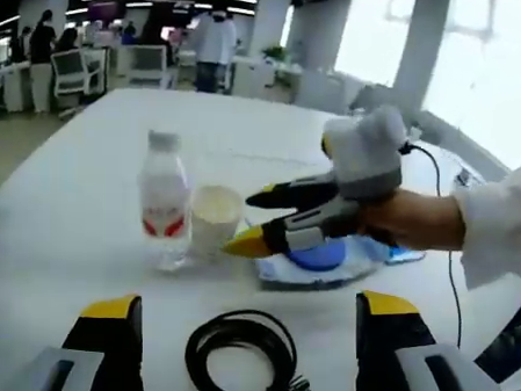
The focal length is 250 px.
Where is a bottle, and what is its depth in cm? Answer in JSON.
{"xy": [164, 185], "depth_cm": 22.4}
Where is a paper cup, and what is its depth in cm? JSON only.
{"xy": [218, 205], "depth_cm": 29.4}
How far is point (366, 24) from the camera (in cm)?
287.7
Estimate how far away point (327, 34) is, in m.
3.93
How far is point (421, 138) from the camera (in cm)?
204.9
